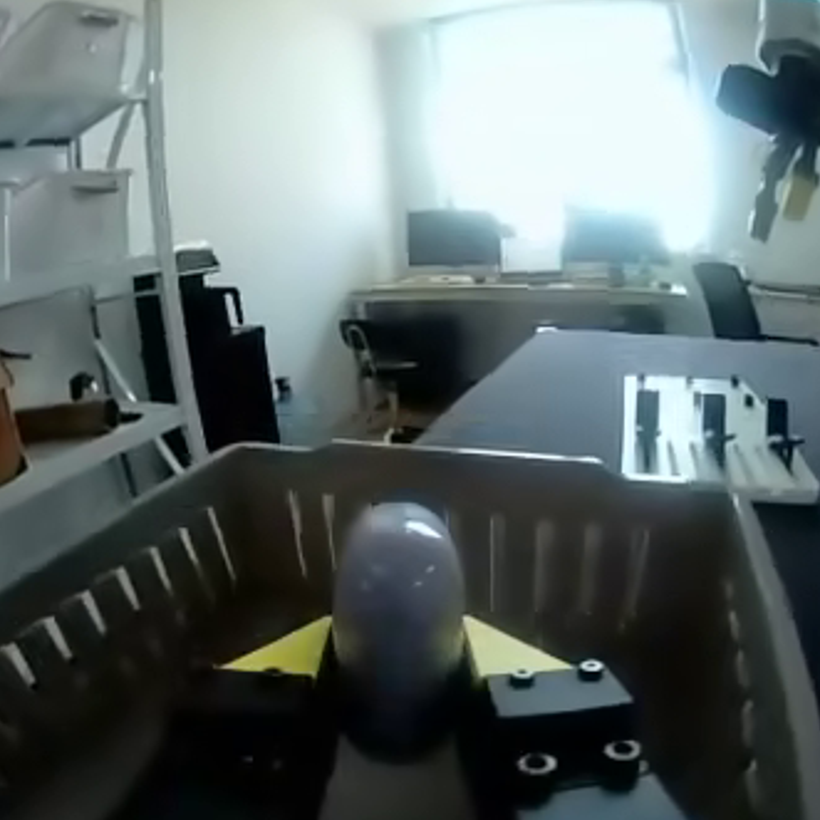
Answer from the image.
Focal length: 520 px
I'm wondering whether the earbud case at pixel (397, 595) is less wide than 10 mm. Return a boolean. false
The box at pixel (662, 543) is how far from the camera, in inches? 7.3 in
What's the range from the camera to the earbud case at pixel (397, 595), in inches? 3.6 in
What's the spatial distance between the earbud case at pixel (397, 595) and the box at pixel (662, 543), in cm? 14.3 cm
